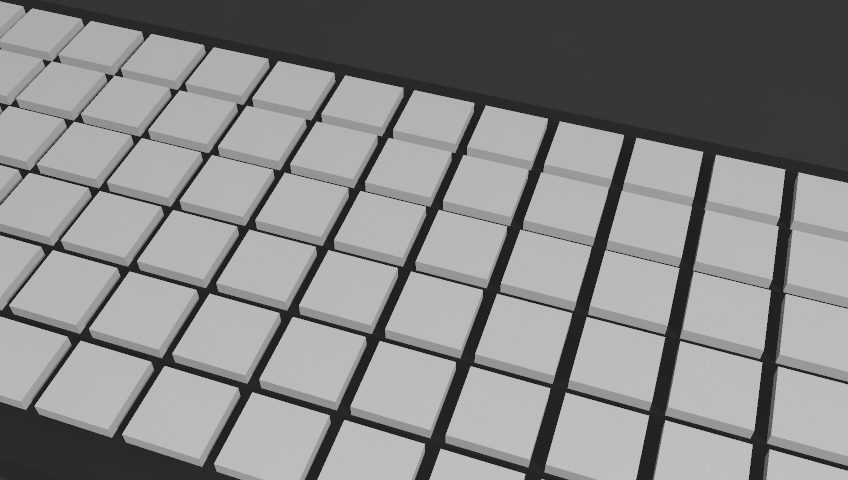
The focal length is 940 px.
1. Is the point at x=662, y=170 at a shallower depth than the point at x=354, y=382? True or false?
False
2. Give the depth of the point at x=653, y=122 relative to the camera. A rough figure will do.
I'd estimate 10 inches.
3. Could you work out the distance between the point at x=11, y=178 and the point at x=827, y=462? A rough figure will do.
About 7 inches.
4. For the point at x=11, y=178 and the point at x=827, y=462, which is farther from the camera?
The point at x=11, y=178 is farther.
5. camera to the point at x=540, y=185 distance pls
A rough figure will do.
9 inches or so.
